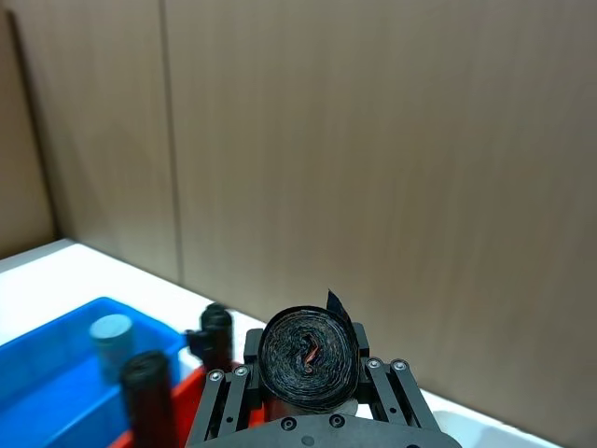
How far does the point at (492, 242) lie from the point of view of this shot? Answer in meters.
0.41

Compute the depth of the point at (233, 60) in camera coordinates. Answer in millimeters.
502

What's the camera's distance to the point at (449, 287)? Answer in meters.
0.45

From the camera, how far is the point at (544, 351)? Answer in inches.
16

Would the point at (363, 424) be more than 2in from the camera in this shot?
Yes.

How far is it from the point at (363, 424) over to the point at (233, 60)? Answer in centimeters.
50

